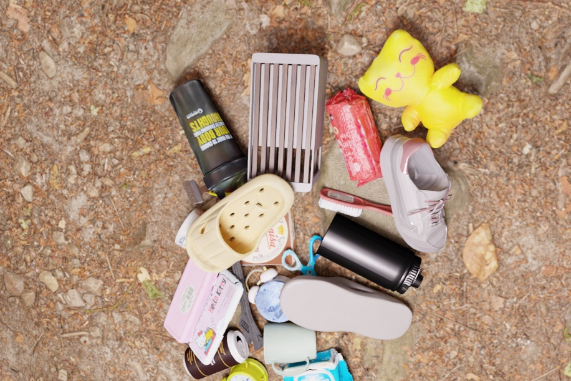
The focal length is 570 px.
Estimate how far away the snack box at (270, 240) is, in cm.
113.1
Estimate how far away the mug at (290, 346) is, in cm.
115.0
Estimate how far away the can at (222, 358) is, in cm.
121.3
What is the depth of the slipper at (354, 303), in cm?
112.1
